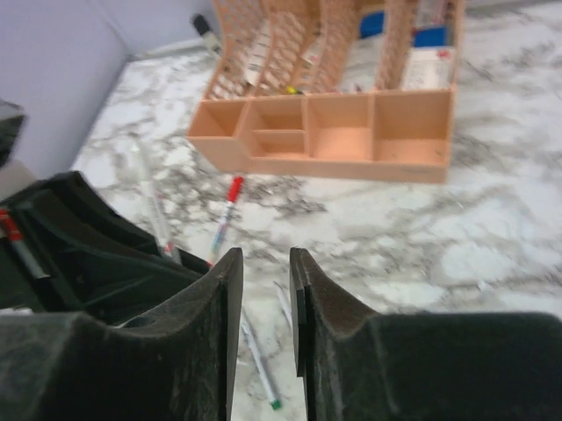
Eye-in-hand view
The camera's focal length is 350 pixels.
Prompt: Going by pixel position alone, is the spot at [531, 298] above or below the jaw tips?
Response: below

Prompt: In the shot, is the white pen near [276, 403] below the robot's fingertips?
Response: yes

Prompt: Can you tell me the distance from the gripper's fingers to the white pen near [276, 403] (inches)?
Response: 10.9 in

